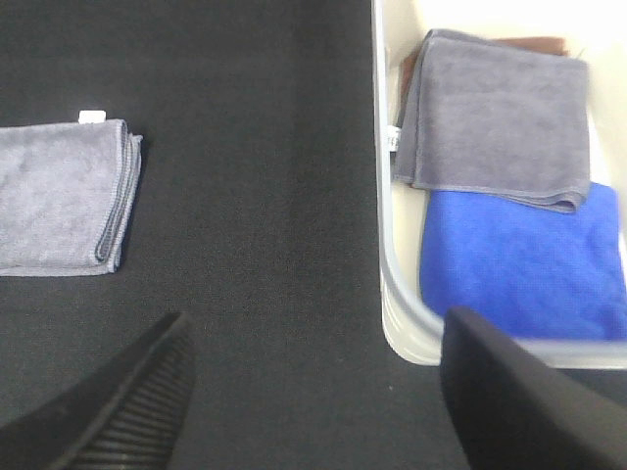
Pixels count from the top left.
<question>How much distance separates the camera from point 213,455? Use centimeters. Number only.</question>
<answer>39.2</answer>
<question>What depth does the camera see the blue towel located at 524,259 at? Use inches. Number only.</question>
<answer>16.6</answer>
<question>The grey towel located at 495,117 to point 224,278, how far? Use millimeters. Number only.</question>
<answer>303</answer>
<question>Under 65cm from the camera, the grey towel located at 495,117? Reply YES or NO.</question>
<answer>YES</answer>
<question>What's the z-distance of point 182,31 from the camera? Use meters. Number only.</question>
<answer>0.575</answer>
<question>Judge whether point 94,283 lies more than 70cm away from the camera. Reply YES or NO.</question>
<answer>NO</answer>
